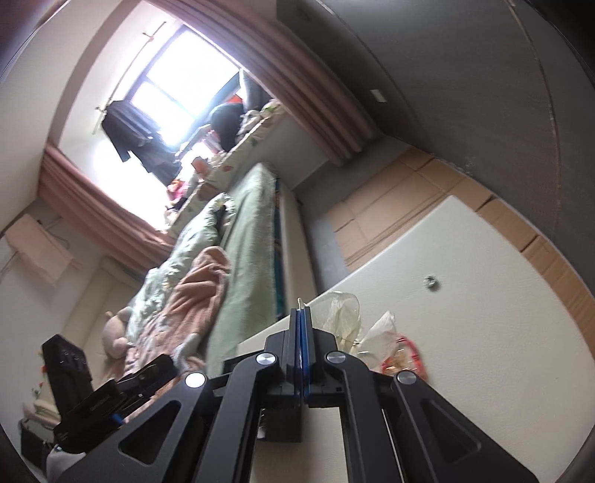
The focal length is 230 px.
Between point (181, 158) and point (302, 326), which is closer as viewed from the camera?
point (302, 326)

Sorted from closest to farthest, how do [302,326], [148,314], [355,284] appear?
1. [302,326]
2. [355,284]
3. [148,314]

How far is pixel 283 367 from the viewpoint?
0.251 ft

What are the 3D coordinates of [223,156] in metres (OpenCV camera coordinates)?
(-0.664, -0.875, 1.854)

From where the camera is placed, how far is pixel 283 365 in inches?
3.05

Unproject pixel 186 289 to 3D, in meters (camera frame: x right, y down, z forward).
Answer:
(-0.326, 0.104, 0.610)

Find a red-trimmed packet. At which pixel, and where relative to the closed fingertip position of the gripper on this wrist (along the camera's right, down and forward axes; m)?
[405,353], offset (0.107, 0.063, 0.065)

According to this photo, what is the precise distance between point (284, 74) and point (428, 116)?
93.3cm

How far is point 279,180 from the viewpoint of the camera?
159.0 centimetres

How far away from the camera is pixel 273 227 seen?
0.99 m

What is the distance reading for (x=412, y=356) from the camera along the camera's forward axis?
18.7 centimetres

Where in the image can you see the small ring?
(431,281)

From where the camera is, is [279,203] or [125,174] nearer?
[279,203]

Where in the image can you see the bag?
(340, 308)

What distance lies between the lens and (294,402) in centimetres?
6.5

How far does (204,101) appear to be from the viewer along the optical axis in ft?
6.71

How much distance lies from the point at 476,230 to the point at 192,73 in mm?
2950

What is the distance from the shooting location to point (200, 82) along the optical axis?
1.89m

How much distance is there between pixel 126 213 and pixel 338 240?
1897mm

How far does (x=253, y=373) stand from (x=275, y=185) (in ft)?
4.70
